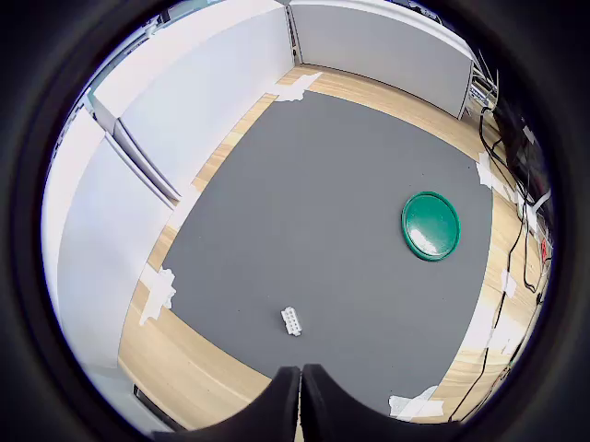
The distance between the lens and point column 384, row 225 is 28.2 centimeters.
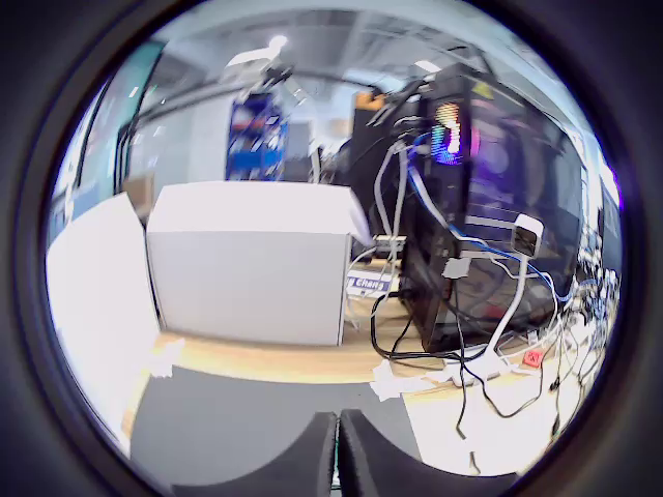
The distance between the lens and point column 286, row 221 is 40.8 centimeters.
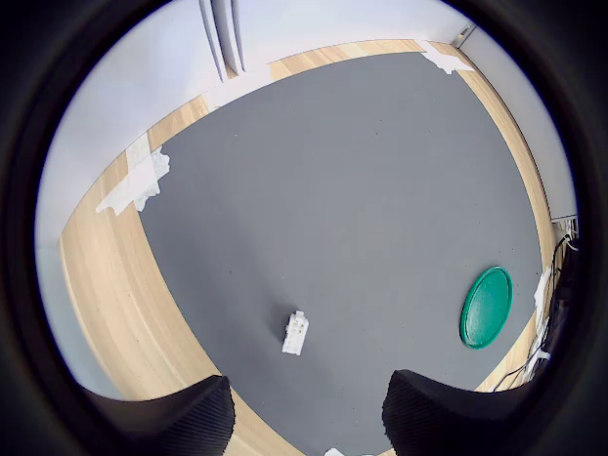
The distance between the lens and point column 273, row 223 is 19.7 centimeters.
